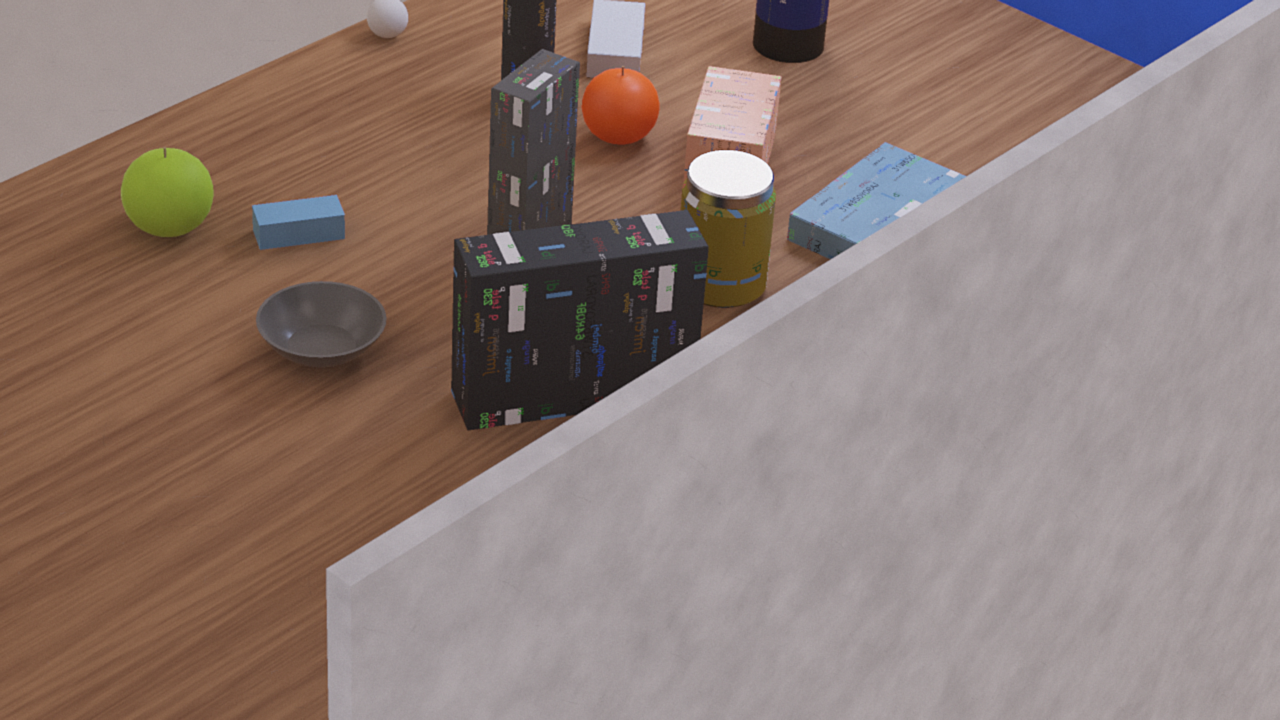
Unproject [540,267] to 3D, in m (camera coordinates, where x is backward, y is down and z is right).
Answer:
(-2.182, -0.076, -0.082)

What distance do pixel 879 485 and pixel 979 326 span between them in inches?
5.36

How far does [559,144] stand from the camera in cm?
241.5

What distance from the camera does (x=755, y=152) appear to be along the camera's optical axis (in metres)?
2.53

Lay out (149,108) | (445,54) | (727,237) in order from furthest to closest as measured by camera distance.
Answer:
(149,108) > (445,54) > (727,237)

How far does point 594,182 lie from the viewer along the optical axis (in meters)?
2.58

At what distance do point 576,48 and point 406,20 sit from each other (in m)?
0.18

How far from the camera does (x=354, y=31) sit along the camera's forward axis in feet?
9.15

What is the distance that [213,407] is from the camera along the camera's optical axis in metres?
2.27

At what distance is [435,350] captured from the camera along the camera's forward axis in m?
2.35

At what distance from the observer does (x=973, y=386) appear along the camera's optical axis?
196.2 centimetres

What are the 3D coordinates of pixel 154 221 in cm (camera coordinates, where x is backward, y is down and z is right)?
(-242.7, -12.6, -44.3)

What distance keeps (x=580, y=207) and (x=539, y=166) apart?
0.522ft

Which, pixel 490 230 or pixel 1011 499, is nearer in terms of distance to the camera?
pixel 1011 499

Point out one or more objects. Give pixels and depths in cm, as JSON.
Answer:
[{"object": "ball", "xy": [387, 18], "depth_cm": 275.4}, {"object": "box", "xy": [570, 313], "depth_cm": 222.0}]

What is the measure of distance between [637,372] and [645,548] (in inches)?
23.13

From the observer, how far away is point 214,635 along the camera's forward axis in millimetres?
2042

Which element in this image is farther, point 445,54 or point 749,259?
point 445,54
